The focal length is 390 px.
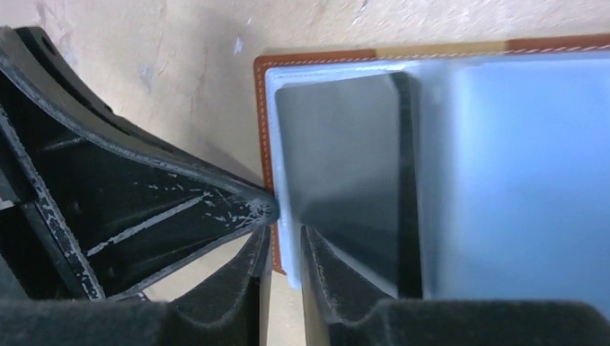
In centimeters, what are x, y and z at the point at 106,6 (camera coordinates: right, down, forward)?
(-12.5, -10.5, 24.5)

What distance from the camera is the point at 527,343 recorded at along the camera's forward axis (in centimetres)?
3.2

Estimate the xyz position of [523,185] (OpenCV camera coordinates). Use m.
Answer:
(0.061, 0.004, 0.110)

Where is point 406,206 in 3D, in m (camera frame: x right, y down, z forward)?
(0.035, 0.012, 0.135)

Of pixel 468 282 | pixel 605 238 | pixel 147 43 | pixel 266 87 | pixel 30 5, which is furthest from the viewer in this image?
pixel 30 5

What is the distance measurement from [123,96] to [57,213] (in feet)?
0.50

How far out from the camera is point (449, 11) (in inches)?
4.81

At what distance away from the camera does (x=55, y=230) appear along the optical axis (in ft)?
0.42

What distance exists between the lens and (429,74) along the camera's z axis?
0.406 feet

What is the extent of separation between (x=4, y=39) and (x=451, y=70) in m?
0.13

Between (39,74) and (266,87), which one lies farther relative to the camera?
(266,87)

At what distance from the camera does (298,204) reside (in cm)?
16.9

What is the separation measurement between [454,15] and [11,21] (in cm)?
40.8

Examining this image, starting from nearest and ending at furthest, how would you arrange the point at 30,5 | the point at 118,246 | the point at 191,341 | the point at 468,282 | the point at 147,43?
the point at 191,341
the point at 468,282
the point at 118,246
the point at 147,43
the point at 30,5

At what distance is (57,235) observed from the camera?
0.423 ft

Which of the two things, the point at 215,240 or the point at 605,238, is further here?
the point at 215,240

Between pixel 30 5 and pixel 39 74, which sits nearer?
pixel 39 74

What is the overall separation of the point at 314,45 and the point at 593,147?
0.10 metres

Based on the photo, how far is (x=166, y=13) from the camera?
0.21 meters

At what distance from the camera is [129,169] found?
0.470ft

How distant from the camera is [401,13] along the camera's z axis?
0.13 meters

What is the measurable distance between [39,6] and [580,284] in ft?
1.27

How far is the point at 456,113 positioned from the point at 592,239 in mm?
49
